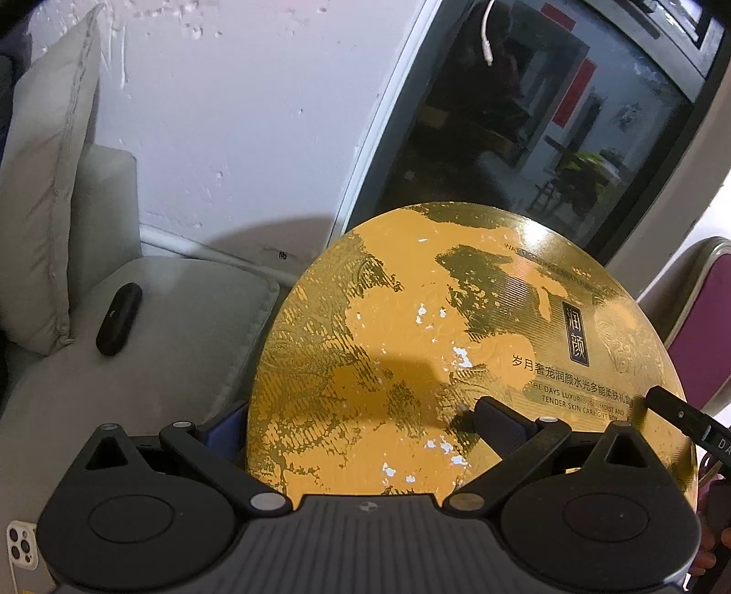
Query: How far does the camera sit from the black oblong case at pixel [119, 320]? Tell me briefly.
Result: The black oblong case at pixel [119, 320] sits about 12.2in away.
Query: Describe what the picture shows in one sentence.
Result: A dark two-fingered gripper is at a worn gold box with a rounded top, beside a grey sofa with a black oblong object on it.
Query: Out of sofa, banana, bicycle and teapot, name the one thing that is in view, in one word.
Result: Sofa
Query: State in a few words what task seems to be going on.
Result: Gripping or moving a box
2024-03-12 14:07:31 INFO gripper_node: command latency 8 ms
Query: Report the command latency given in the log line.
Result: 8 ms
